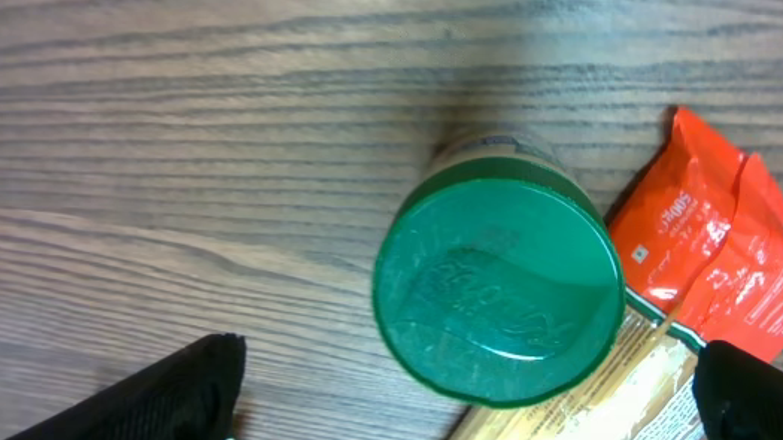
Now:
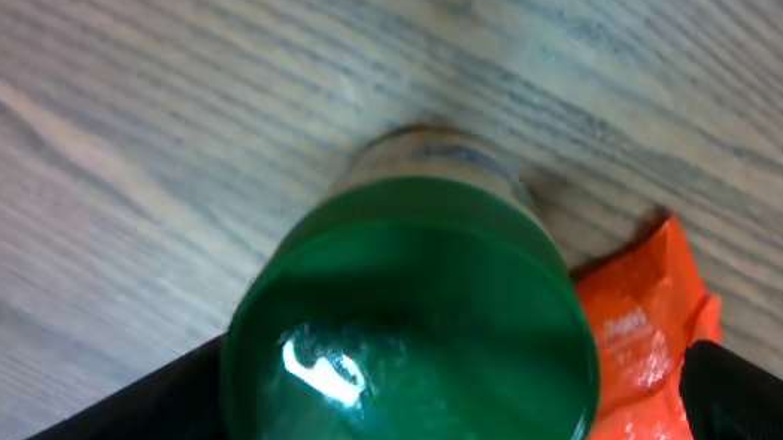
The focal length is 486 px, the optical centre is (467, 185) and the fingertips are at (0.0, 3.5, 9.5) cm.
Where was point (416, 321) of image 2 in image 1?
[472, 249]
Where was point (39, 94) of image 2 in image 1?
[218, 233]
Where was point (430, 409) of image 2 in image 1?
[512, 305]
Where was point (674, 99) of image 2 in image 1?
[635, 19]
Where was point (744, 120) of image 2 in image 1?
[703, 5]
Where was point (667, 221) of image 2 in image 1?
[676, 114]
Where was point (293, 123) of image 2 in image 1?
[372, 176]
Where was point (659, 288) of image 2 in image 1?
[690, 168]
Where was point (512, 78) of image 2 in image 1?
[505, 69]
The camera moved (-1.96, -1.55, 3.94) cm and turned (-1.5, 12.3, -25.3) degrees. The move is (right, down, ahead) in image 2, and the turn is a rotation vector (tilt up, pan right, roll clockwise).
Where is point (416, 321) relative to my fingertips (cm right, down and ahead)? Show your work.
In image 1: (472, 249)
Lens distortion: small
With the camera's turn undone = (472, 249) rotated by (1.5, -12.3, 25.3) degrees = (344, 211)
Disparity in y = 211 − 321 = -110 px
Pixels from centre = 211 − 185 = 26 px
Depth = (focal length × move down − pixels from centre × move ahead) ÷ disparity = (486 × (-1.55) − 26 × 3.94) ÷ (-110) = (-753.3 − 102.44) ÷ (-110) = -855.74 ÷ (-110) = 7.8 cm
Right of the camera = (x − centre x) × depth ÷ focal length = (416 − 467) × 7.8 ÷ 486 = -0.8 cm
Down from the camera = (y − centre y) × depth ÷ focal length = (321 − 185) × 7.8 ÷ 486 = 2.2 cm
Offset = (right, down, depth) − fingertips = (-0.8, 2.2, 7.8) − (0.0, 3.5, 9.5) = (-0.8, -1.3, -1.7) cm
Would closing now pinch that exact spot? no
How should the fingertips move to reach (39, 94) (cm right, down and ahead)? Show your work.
In image 1: (218, 233)
Lens distortion: small, but there's too little parallax to triangulate reliably
Depth by eye ≈ 14.9 cm
Right of the camera ≈ -13.3 cm
Down from the camera ≈ -2.8 cm
Offset = (right, down, depth) − fingertips = (-13.3, -2.8, 14.9) − (0.0, 3.5, 9.5) = (-13.3, -6.3, 5.4) cm
Would closing now pinch that exact spot? no
